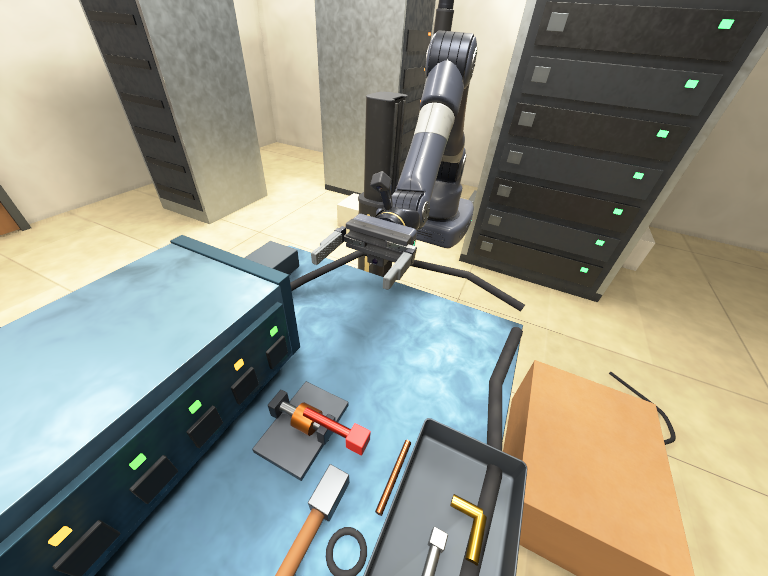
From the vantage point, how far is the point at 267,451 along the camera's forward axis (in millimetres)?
527

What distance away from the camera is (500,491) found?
51.3 cm

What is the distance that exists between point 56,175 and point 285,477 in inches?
143.38

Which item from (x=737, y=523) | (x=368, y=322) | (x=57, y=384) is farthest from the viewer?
(x=737, y=523)

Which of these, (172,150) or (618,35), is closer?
(618,35)

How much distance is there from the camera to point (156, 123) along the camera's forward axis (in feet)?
7.83

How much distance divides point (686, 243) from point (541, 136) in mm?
2455

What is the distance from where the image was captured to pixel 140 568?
41.7cm

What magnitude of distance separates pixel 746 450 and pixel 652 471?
3.026ft

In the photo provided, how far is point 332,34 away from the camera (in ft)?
8.71

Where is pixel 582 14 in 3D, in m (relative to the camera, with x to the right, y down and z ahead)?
(0.960, -1.322, 1.528)

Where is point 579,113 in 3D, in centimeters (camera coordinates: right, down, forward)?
(107.5, -96.0, 173.9)

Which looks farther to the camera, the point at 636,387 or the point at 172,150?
the point at 172,150

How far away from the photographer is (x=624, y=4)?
4.814ft

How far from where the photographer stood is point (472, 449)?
536mm

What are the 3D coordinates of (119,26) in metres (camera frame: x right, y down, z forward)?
(-1.704, -1.685, 2.037)

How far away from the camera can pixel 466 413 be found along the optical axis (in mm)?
618

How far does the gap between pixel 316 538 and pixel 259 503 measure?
102 mm

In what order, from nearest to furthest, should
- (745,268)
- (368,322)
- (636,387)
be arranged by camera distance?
(368,322), (636,387), (745,268)

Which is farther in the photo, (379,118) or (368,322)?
(379,118)

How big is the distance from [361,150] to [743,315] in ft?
10.99

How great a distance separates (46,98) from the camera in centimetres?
249.5

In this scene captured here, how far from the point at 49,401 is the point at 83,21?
3737 millimetres
